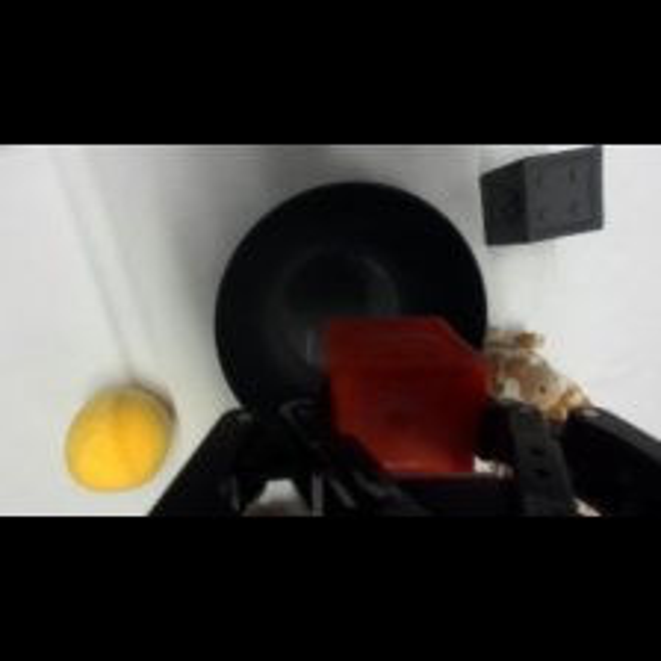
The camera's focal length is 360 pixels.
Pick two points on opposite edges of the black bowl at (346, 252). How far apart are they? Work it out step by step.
Real size ≈ 16.9 cm
Edge pixels: (216, 326), (466, 246)
Size in the image = √((466 - 216)² + (326 - 246)²) = 262 px
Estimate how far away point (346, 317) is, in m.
0.287
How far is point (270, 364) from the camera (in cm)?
27.1
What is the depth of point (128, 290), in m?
0.267
